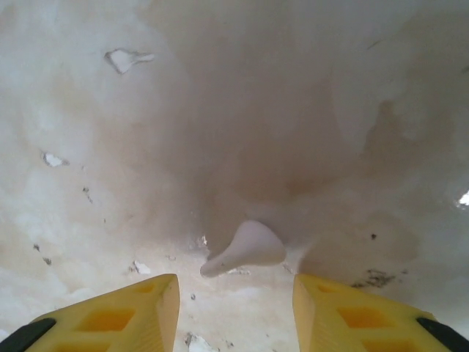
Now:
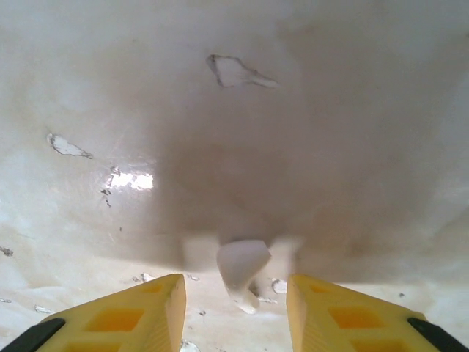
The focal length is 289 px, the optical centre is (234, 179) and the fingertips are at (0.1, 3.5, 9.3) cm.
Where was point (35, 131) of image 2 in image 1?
[34, 154]
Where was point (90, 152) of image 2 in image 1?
[67, 159]
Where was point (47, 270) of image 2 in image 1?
[75, 273]
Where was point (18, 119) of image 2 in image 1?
[24, 148]
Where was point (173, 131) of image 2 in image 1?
[107, 124]
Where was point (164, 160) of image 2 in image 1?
[114, 152]
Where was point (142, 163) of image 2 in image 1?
[100, 158]
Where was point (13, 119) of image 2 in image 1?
[22, 149]
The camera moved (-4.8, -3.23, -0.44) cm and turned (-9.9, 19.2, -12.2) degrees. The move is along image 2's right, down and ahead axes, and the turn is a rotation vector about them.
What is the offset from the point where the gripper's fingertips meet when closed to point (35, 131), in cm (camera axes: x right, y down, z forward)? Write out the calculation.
Match in image 1: (34, 154)
Lens distortion: small
Without the rotation = (34, 154) rotated by (9.9, -19.2, 12.2) degrees = (-158, 6)
Parallax in x = -158 − 35 = -193 px
Pixels from centre = -158 − 234 = -392 px
Depth = (focal length × move right − pixels from centre × move ahead) / parallax = (289 × (-4.8) − (-392) × (-0.44)) / (-193) = (-1387.2 − 172.48) / (-193) = -1559.68 / (-193) = 8.1 cm
Right of the camera = (x − centre x) × depth / focal length = (35 − 234) × 8.1 / 289 = -5.6 cm
Down from the camera = (y − centre y) × depth / focal length = (131 − 179) × 8.1 / 289 = -1.3 cm
From the fingertips = (right, down, depth) − fingertips = (-5.6, -1.3, 8.1) − (0.1, 3.5, 9.3) = (-5.7, -4.8, -1.2) cm
Between the fingers? no
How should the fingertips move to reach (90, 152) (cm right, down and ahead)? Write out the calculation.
Match in image 1: (67, 159)
Lens distortion: small
Without the rotation = (67, 159) rotated by (9.9, -19.2, 12.2) degrees = (-95, 30)
Parallax in x = -95 − 90 = -185 px
Pixels from centre = -95 − 234 = -329 px
Depth = (focal length × move right − pixels from centre × move ahead) / parallax = (289 × (-4.8) − (-329) × (-0.44)) / (-185) = (-1387.2 − 144.76) / (-185) = -1531.96 / (-185) = 8.3 cm
Right of the camera = (x − centre x) × depth / focal length = (90 − 234) × 8.3 / 289 = -4.1 cm
Down from the camera = (y − centre y) × depth / focal length = (152 − 179) × 8.3 / 289 = -0.8 cm
From the fingertips = (right, down, depth) − fingertips = (-4.1, -0.8, 8.3) − (0.1, 3.5, 9.3) = (-4.2, -4.3, -1.0) cm
Between the fingers? no
